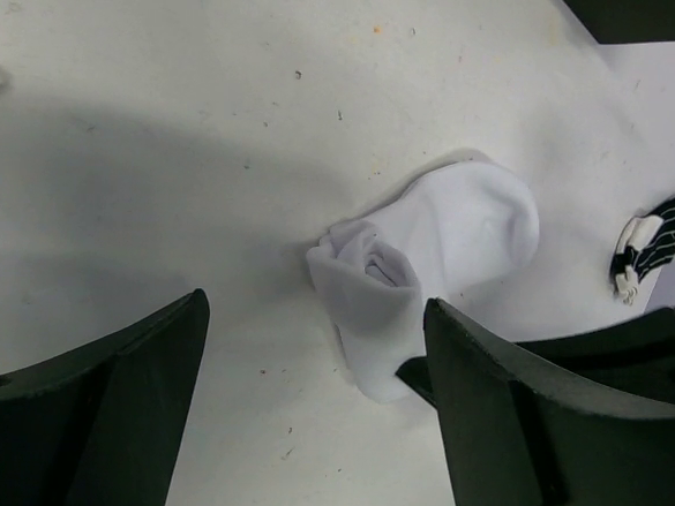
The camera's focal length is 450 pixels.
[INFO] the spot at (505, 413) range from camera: 8 centimeters.
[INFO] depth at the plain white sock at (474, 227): 27 centimeters.
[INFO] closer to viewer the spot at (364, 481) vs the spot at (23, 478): The spot at (23, 478).
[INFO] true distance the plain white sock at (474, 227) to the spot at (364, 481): 17 centimeters.
